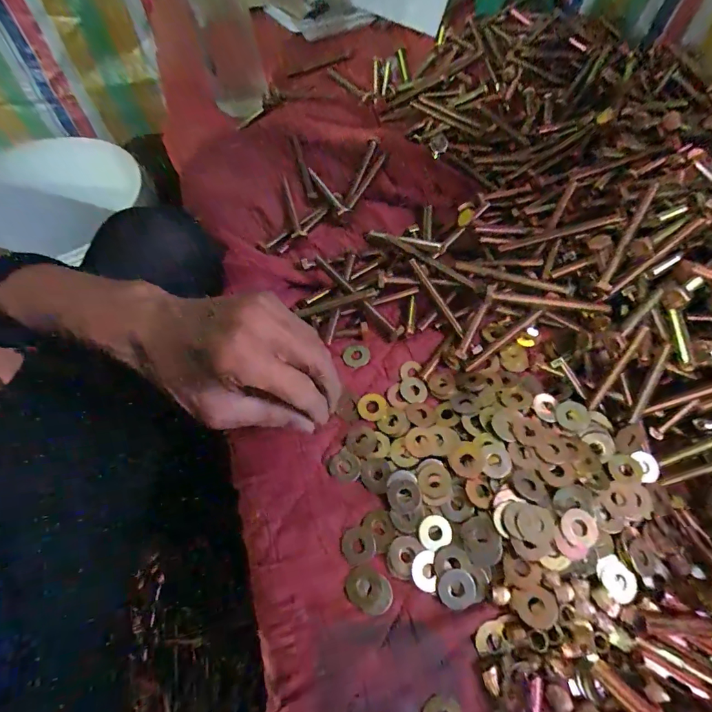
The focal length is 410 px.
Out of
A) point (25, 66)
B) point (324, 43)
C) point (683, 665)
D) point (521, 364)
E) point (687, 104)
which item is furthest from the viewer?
point (25, 66)

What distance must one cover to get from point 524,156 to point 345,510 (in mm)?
451

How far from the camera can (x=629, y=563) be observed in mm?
287

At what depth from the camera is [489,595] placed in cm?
28.1

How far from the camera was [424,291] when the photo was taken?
38.5cm

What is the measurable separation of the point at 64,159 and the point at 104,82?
0.584ft

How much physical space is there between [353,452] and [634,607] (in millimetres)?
217

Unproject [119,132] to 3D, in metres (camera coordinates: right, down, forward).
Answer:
(-0.552, -0.520, 0.959)

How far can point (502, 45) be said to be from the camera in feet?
1.820

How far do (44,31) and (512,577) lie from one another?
1067 millimetres

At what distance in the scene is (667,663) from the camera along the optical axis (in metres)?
0.259

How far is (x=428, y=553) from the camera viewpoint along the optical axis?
29.2 cm

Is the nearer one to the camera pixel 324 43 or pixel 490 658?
pixel 490 658

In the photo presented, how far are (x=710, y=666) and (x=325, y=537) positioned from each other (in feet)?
0.839

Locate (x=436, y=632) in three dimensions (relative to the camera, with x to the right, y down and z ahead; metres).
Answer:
(0.053, 0.182, 0.272)

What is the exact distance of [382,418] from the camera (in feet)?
1.124

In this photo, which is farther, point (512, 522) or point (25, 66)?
point (25, 66)

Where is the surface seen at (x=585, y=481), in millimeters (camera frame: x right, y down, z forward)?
(170, 93, 305)

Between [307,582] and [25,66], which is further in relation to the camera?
[25,66]

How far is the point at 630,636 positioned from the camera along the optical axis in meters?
0.268

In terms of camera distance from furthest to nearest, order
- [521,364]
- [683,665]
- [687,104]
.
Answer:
1. [687,104]
2. [521,364]
3. [683,665]

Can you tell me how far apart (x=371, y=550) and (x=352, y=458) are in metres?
0.068

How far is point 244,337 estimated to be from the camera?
9.11 inches
